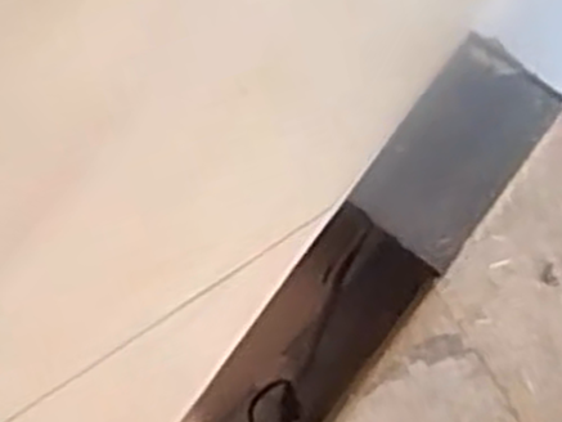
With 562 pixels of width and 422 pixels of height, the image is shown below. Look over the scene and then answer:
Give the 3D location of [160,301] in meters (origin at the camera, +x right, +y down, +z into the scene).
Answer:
(-0.060, 0.044, 0.487)

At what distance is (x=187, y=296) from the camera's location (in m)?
0.488

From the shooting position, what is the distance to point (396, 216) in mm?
536

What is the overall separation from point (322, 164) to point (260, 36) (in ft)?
0.240

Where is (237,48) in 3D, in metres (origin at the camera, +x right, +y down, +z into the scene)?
(-0.023, -0.084, 0.504)

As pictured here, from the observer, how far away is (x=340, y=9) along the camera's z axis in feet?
1.693

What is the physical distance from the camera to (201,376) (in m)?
0.487

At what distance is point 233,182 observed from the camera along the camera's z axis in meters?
0.495

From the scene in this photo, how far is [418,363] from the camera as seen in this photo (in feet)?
1.713

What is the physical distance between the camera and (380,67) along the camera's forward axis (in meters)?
0.517

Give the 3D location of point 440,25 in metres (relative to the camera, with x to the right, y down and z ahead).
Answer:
(0.085, -0.100, 0.530)

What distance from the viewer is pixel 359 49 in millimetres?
515

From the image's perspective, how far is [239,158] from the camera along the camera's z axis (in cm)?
49.6
